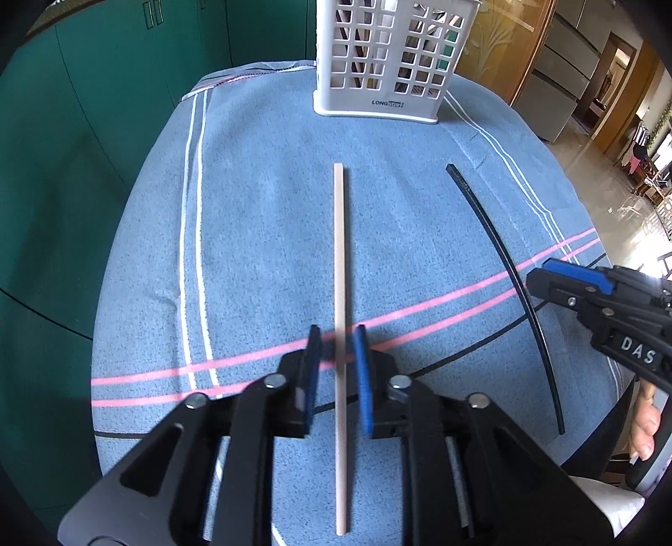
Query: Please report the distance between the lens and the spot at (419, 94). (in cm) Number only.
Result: 21.0
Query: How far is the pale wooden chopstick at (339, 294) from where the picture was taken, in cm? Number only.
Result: 14.4
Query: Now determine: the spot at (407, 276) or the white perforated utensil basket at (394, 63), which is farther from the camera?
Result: white perforated utensil basket at (394, 63)
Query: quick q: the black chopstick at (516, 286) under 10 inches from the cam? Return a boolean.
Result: True
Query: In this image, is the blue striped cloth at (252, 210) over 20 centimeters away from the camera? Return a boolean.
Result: False
